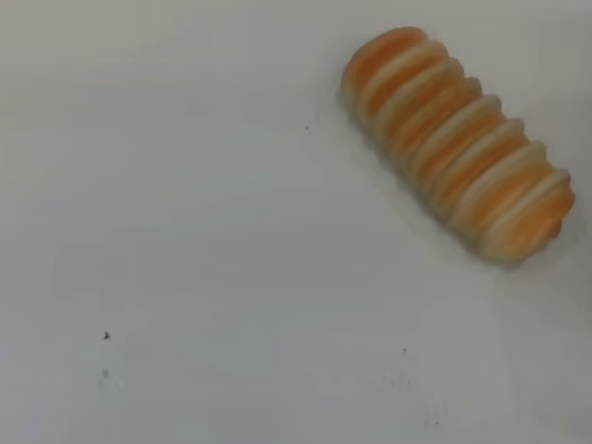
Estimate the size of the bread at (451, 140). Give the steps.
Actual size ≈ 14.3 cm
Edges: (362, 48), (547, 240)
Size in pixels = sqrt((547 - 362)^2 + (240 - 48)^2) = 267 px
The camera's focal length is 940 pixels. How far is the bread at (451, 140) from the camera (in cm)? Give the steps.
Distance from the camera = focal length * actual size / size in pixels = 940 * 14.3 / 267 = 50.3 cm
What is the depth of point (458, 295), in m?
0.50
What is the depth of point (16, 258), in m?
0.50
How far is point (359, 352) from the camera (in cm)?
48.4
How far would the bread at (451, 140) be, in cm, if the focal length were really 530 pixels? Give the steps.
Distance from the camera = focal length * actual size / size in pixels = 530 * 14.3 / 267 = 28.4 cm
